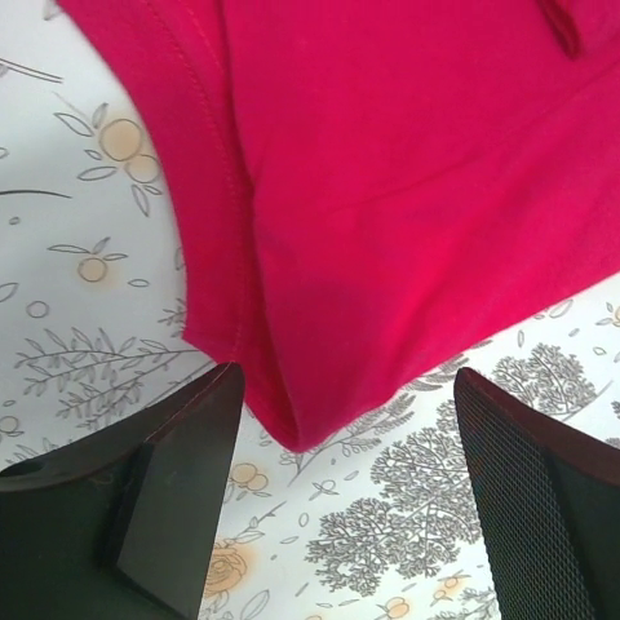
[request] Right or left: which way to slide the gripper toward the red cloth at (401, 175)?
[reply] I'm going with right.
[request] How far should the end effector advance along its axis to be level with the red cloth at (401, 175)? A rough figure will do.
[reply] Around 6 cm to go.
